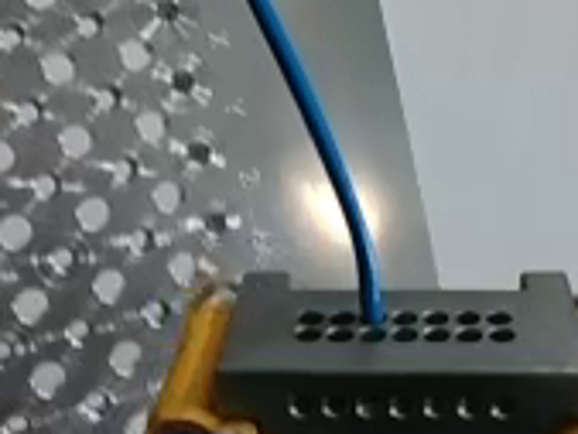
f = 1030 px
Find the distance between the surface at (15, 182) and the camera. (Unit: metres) Its depth is about 0.272 metres.
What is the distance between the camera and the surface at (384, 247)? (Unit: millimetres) Around 299 millimetres.
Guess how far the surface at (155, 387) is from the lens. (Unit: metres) That's 0.281 metres.
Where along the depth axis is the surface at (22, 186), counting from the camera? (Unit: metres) About 0.273 metres.
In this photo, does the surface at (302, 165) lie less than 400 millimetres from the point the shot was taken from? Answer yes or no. yes
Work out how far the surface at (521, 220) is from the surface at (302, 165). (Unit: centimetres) Looks like 10.2 centimetres.
